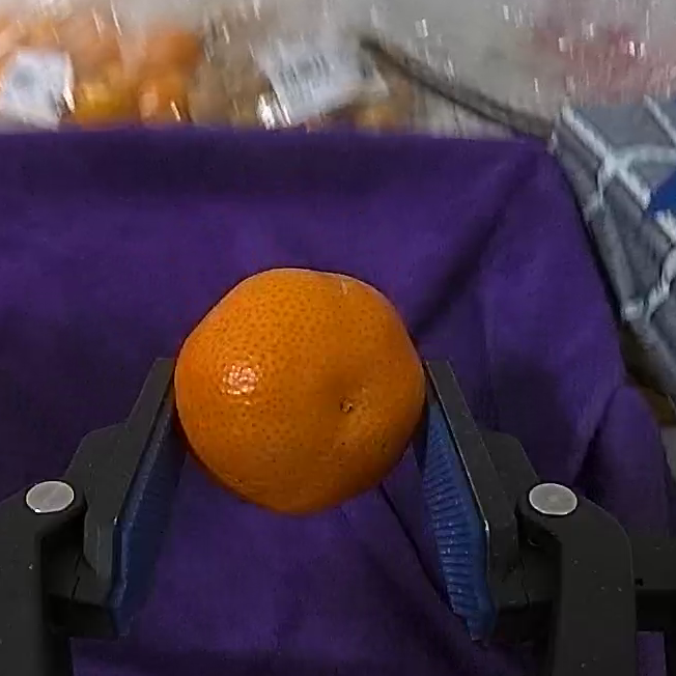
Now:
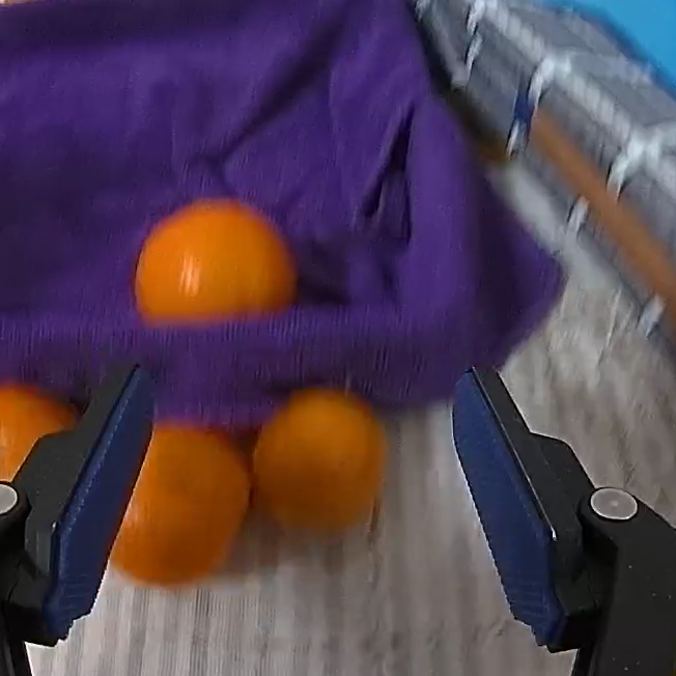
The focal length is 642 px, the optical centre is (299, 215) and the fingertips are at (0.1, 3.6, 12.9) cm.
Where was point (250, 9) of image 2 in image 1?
[381, 183]
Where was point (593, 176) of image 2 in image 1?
out of view
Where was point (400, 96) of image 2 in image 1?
[593, 381]
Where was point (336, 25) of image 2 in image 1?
[491, 225]
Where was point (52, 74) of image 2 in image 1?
[130, 227]
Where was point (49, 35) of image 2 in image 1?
[126, 174]
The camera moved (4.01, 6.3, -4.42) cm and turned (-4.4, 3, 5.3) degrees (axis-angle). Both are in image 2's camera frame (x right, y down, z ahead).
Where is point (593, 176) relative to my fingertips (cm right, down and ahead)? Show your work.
Same point in image 1: out of view, so can't triangulate
Estimated depth ≈ 17.8 cm
Right of the camera ≈ 8.8 cm
Down from the camera ≈ -1.2 cm
Offset = (right, down, depth) − fingertips = (8.8, -1.2, 17.8) − (0.1, 3.6, 12.9) = (8.7, -4.8, 4.9) cm
Between the fingers? no
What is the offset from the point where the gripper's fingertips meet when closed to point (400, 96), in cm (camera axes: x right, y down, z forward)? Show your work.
Same point in image 1: (593, 381)
Lens distortion: significant, but it mostly cancels in the depth
With the camera's turn undone = (593, 381) rotated by (4.4, -3, -5.3) degrees = (560, 301)
Shift in y = 301 − 96 = 205 px
Pixels from centre = 301 − 215 = 86 px
Depth = (focal length × move down − pixels from centre × move ahead) ÷ shift = (642 × 6.3 − 86 × (-4.42)) ÷ 205 = (4044.6 − (-380.12)) ÷ 205 = 4424.72 ÷ 205 = 21.6 cm
Right of the camera = (x − centre x) × depth ÷ focal length = (400 − 299) × 21.6 ÷ 642 = 3.4 cm
Down from the camera = (y − centre y) × depth ÷ focal length = (96 − 215) × 21.6 ÷ 642 = -4.0 cm
Offset = (right, down, depth) − fingertips = (3.4, -4.0, 21.6) − (0.1, 3.6, 12.9) = (3.3, -7.6, 8.7) cm
Between the fingers? no
